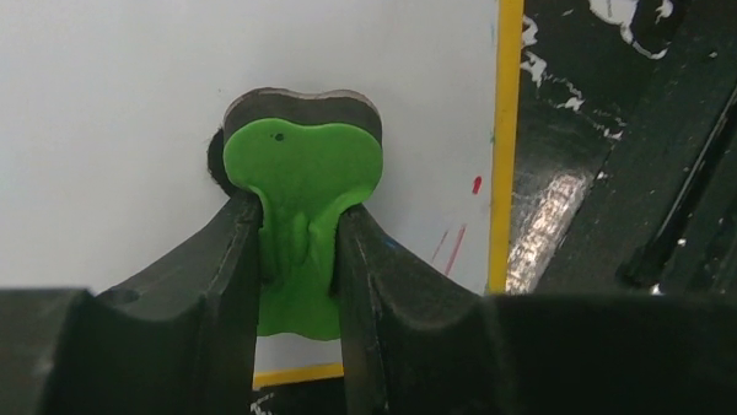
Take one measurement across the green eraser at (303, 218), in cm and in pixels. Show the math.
True size ≈ 6.0 cm
Edge pixels: (303, 93), (303, 335)
Size in pixels = 335 - 93 = 242 px
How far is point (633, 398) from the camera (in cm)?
2.9
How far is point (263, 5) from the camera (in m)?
0.142
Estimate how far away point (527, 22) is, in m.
0.217
